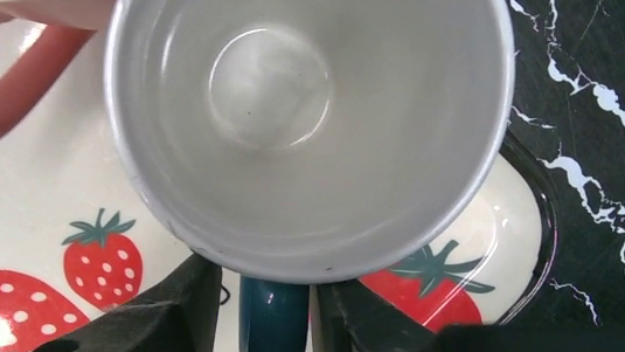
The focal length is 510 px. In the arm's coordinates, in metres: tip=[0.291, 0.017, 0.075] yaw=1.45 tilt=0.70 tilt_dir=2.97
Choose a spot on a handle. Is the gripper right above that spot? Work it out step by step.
Handle: pixel (272, 302)
Spot straight below the gripper: (262, 256)
Error right in the image ≈ 0.002 m
Error up in the image ≈ -0.005 m
Image right, in the arm's axes = (cos(yaw), sin(yaw)) = (cos(1.45), sin(1.45)) = (0.121, 0.993)
Image up, in the arm's axes = (-sin(yaw), cos(yaw)) = (-0.993, 0.121)
Move = error right * image right + error up * image up = 0.002 * (0.121, 0.993) + (-0.005) * (-0.993, 0.121) = (0.005, 0.001) m
Goal = tip + move = (0.291, 0.017) + (0.005, 0.001) = (0.296, 0.018) m
Length of the move = sqrt(0.005^2 + 0.001^2) = 0.005 m
Lined up (within 0.02 m)? 0.005 < 0.02, so yes
